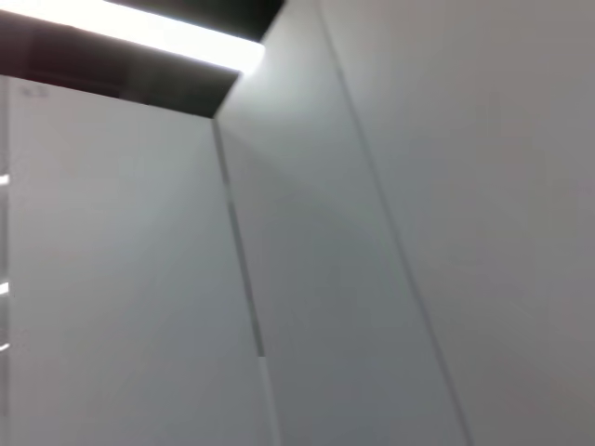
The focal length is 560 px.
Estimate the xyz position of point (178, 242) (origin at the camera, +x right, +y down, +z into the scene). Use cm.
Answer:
(-23.0, 3.4, 102.9)

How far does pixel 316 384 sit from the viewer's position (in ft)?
2.815

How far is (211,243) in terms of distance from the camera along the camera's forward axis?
1.065m

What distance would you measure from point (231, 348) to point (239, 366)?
0.034m

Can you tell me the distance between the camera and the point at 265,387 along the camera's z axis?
3.202 ft

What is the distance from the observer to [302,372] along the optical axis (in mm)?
890

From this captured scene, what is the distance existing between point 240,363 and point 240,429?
107 millimetres

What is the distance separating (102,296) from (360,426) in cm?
45.5

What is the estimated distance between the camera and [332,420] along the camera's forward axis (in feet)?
2.685

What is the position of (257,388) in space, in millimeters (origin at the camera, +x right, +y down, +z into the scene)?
(-78, 281, 963)

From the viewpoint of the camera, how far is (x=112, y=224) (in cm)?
97.9

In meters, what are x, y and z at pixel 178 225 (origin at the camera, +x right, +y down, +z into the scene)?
(-0.232, 0.002, 1.048)

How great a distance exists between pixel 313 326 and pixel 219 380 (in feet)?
0.645

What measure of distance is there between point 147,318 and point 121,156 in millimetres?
315

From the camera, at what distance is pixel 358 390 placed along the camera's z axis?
781 mm

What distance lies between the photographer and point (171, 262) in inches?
39.54

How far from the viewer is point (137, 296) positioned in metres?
0.944

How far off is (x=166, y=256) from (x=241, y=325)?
0.594ft
